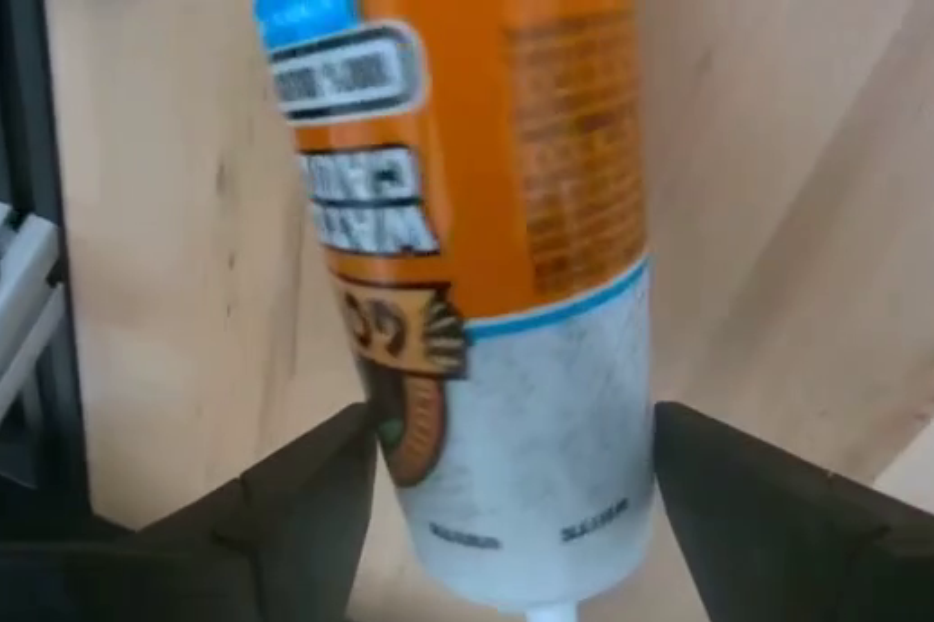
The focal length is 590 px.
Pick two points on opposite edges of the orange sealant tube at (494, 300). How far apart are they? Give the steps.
True span ≈ 4.3 cm
Opposite edges: (341, 308), (646, 293)
Span in the image = √((646 − 341)² + (308 − 293)²) = 305 px
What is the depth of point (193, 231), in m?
0.133
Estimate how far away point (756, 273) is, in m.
0.108
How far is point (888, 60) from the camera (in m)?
0.088
